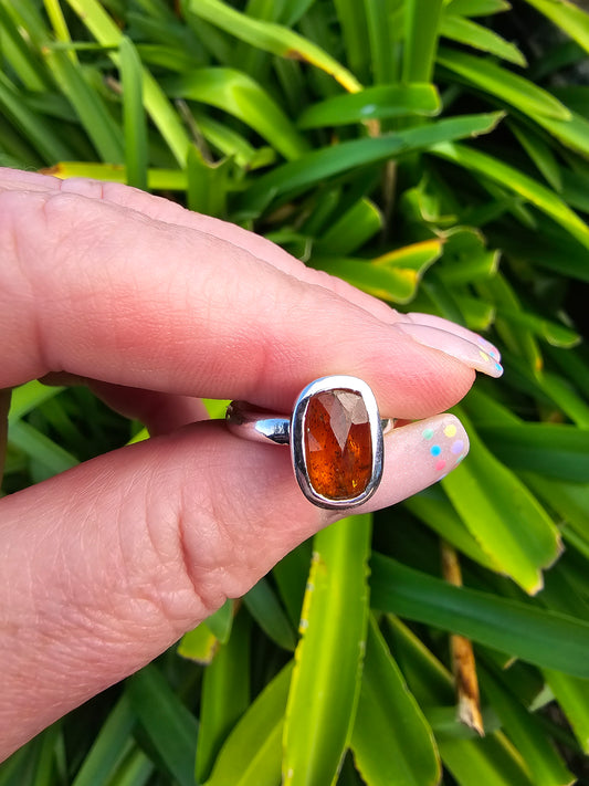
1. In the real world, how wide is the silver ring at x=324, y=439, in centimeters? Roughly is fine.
The silver ring at x=324, y=439: about 2 centimeters.
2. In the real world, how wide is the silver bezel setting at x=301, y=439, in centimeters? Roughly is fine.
The silver bezel setting at x=301, y=439: about 1 centimeter.
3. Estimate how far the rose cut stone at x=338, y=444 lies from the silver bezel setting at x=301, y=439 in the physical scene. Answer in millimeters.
roughly 5 millimeters
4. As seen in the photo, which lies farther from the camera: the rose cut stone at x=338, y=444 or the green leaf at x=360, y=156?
The green leaf.
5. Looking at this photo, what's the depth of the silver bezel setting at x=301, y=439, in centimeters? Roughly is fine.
Around 11 centimeters.
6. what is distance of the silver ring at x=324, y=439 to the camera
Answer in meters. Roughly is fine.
0.11 meters from the camera.
